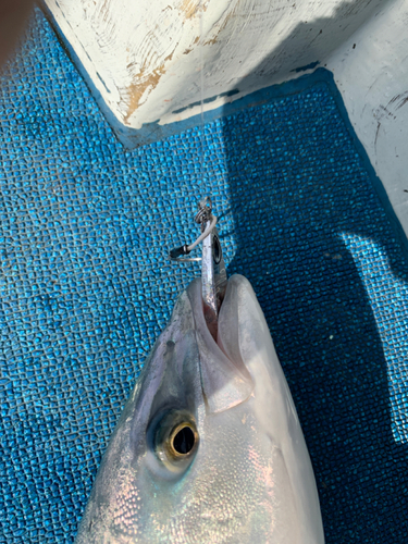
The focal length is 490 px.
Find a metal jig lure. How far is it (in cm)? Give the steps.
Location: (207, 262)
Edge pixels: (201, 199), (215, 337)
Apparent span = √((215 − 201)² + (337 − 199)²) = 139 px
True span ≈ 7.0 cm
Depth = focal length × true span / apparent span = 490 × 7.0 / 139 = 24.7 cm
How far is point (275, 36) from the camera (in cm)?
32.6
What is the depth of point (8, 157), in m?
0.354
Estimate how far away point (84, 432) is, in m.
0.328
